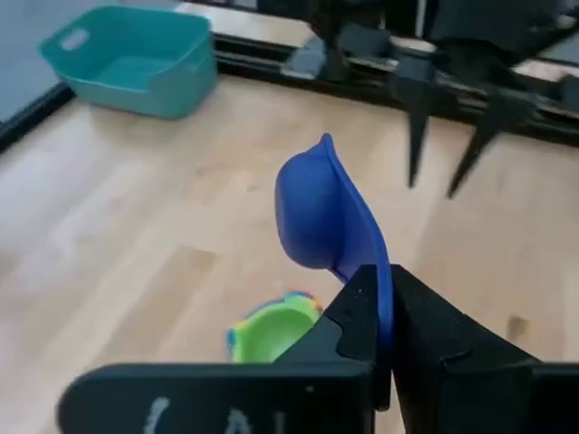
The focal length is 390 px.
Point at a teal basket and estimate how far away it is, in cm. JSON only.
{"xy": [132, 54], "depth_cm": 59.8}
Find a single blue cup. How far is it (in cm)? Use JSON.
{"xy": [319, 217], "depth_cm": 13.2}
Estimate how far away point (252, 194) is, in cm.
44.1
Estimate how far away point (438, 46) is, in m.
0.261
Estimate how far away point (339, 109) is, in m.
0.529
